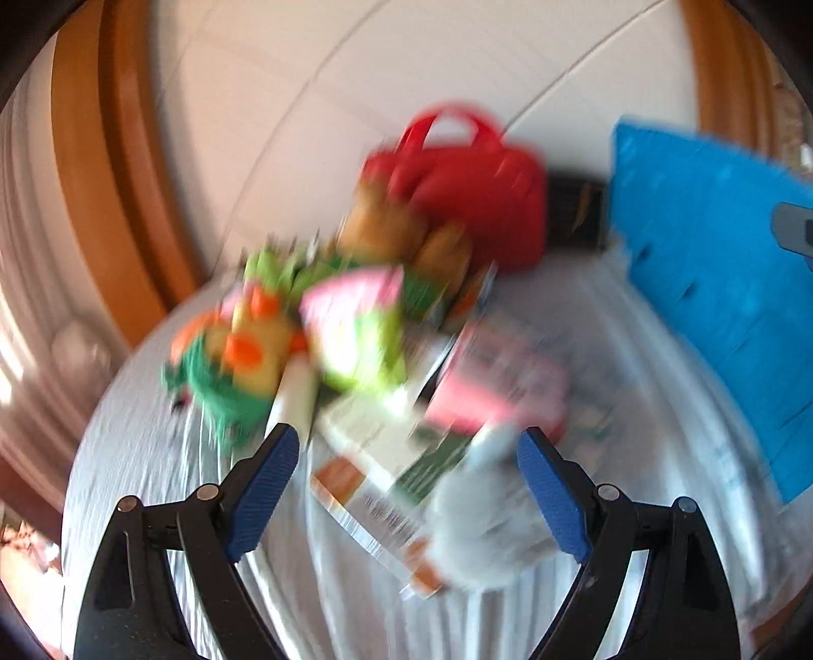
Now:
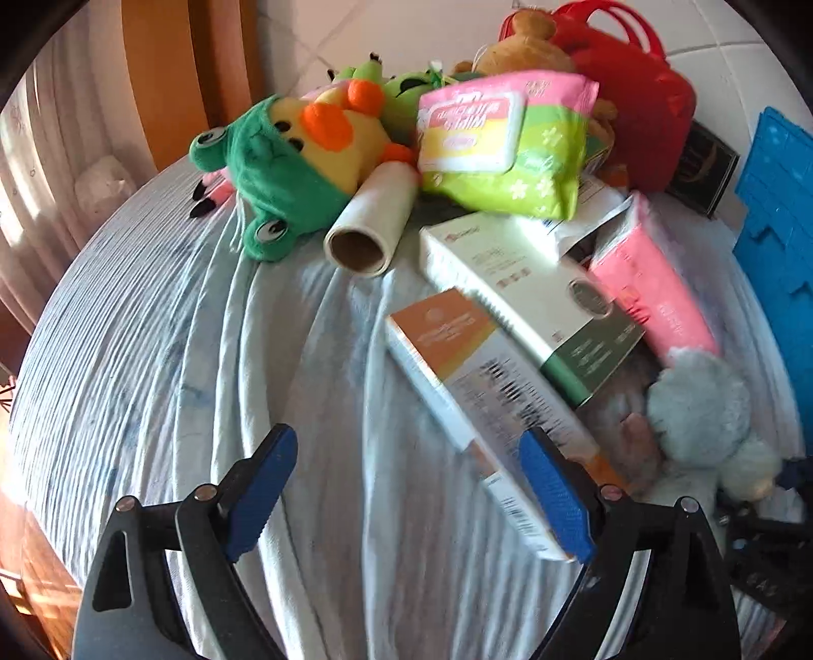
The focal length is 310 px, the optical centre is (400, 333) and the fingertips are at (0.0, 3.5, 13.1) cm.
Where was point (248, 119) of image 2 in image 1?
[193, 355]
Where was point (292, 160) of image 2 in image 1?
[228, 390]
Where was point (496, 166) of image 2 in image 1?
[351, 361]
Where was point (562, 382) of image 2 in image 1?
[407, 497]
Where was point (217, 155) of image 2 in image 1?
[179, 379]
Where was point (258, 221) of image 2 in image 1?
[222, 423]
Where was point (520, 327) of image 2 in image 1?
[377, 469]
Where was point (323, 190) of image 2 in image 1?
[254, 402]
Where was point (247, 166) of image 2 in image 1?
[203, 392]
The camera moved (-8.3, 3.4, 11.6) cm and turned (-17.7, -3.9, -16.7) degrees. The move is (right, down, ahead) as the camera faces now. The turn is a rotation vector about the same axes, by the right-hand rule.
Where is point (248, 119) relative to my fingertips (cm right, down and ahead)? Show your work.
Match in image 1: (193, 355)
Lens distortion: too large to triangulate
Depth ~ 18.0 cm
Right of the camera ~ -12.2 cm
Down from the camera ~ -17.1 cm
From the fingertips = (right, down, depth) - fingertips = (-12.2, -17.1, 18.0) - (0.0, 3.5, 13.1) = (-12.2, -20.6, 4.9) cm
Between the fingers? no
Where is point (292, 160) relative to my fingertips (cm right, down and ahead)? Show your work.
Match in image 1: (228, 390)
Lens distortion: too large to triangulate
Depth ~ 18.7 cm
Right of the camera ~ -7.8 cm
Down from the camera ~ -12.4 cm
From the fingertips = (right, down, depth) - fingertips = (-7.8, -12.4, 18.7) - (0.0, 3.5, 13.1) = (-7.8, -15.9, 5.6) cm
Between the fingers? no
